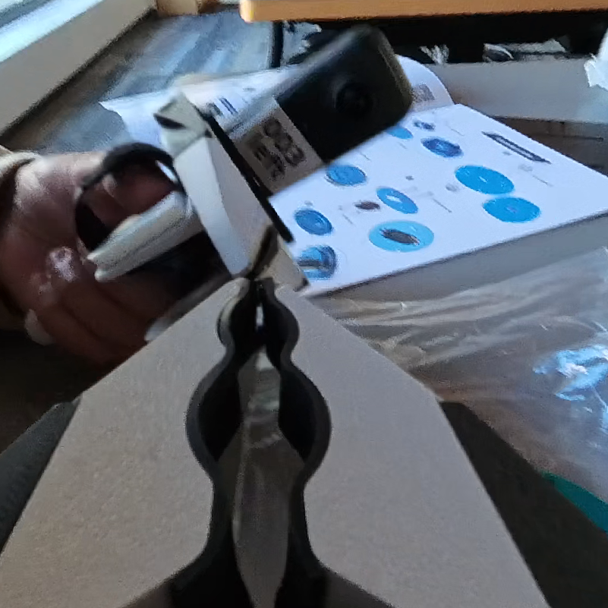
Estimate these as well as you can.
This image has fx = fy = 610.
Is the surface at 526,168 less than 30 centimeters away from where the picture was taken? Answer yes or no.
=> no
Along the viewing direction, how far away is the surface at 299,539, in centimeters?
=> 7.2 centimeters
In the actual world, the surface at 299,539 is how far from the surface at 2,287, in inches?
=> 10.2 inches
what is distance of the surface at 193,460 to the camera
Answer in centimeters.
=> 8.3 centimeters
